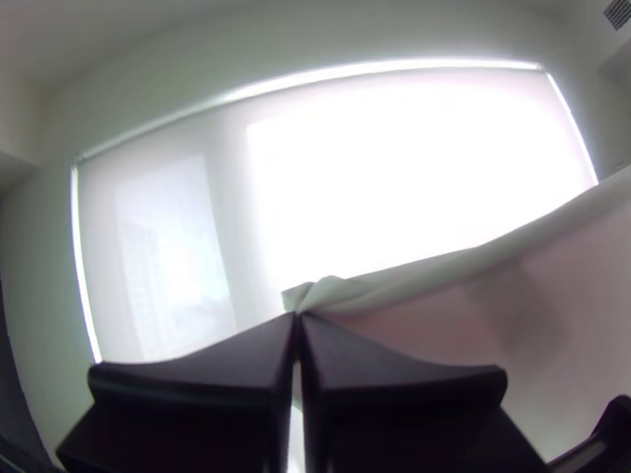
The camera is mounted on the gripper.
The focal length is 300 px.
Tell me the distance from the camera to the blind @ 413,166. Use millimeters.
approximately 773mm

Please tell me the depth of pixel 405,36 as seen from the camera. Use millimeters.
approximately 815mm

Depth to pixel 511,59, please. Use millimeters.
approximately 795mm

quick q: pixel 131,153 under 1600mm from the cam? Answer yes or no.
yes

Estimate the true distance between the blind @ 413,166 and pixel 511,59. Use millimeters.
approximately 658mm

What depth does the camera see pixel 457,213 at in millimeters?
approximately 756mm

